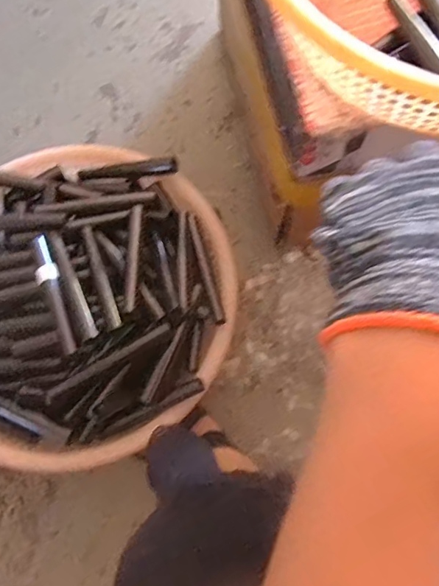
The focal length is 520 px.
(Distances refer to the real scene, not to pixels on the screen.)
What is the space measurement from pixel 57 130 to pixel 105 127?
3.26 inches

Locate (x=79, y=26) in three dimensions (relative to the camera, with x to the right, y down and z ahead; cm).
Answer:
(-24.9, -47.5, 90.5)

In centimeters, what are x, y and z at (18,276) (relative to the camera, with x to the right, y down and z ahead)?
(-23.7, -2.0, 61.0)

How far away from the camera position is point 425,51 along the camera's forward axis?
1.580 feet

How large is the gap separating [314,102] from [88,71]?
51.8 centimetres

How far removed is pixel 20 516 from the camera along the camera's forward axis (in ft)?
2.223

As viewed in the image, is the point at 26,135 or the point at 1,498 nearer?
the point at 1,498

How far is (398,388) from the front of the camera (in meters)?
0.175

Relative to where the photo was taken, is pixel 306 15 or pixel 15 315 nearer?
pixel 306 15

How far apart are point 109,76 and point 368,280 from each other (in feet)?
2.652

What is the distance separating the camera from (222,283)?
639 mm

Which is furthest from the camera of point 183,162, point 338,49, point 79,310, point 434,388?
point 183,162

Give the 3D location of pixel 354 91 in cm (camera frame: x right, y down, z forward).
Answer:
(11.7, -17.5, 44.7)

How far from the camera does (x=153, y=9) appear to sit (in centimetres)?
93.0

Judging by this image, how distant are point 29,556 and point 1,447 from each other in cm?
17.5

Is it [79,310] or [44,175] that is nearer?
[79,310]

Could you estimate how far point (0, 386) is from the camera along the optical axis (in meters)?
0.593

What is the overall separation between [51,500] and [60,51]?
2.384 feet

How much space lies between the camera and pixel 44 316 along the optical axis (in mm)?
603

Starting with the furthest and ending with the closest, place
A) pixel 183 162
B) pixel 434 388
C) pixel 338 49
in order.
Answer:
1. pixel 183 162
2. pixel 338 49
3. pixel 434 388

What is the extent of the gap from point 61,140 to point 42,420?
1.569ft

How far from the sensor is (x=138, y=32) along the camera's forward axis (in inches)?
36.02

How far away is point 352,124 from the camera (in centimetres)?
50.8
